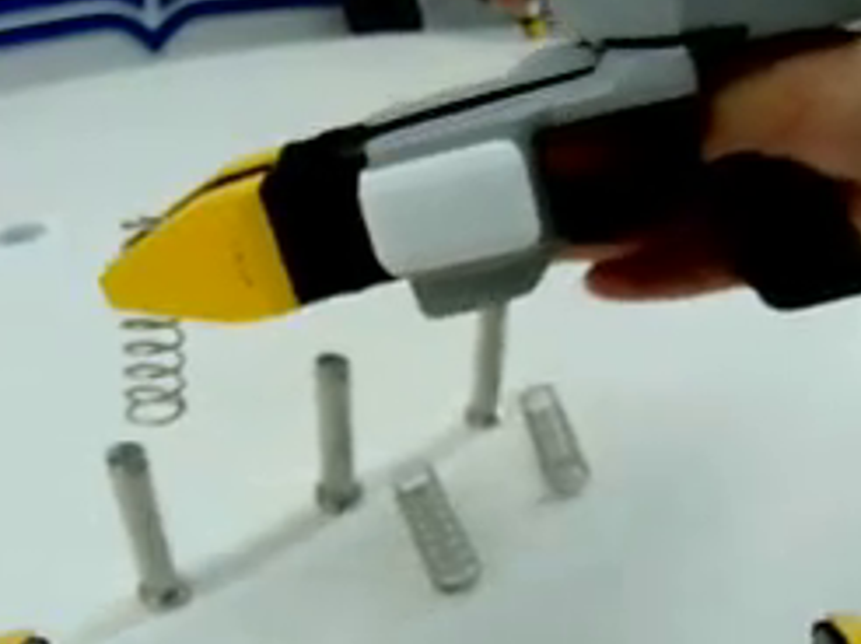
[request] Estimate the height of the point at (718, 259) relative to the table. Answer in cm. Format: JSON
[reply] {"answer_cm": 11.4}
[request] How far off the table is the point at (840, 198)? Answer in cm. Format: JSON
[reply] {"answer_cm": 13.7}
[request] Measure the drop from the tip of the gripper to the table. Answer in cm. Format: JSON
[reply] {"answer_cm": 7.9}
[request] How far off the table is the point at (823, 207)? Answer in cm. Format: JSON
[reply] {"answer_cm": 13.3}
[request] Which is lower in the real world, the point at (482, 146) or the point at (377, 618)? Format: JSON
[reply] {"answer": "point at (377, 618)"}
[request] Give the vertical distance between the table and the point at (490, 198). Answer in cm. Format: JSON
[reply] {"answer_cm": 14.0}
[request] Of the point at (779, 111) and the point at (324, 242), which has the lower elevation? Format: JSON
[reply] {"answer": "point at (324, 242)"}
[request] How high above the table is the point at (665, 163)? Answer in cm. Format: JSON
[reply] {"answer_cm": 14.6}
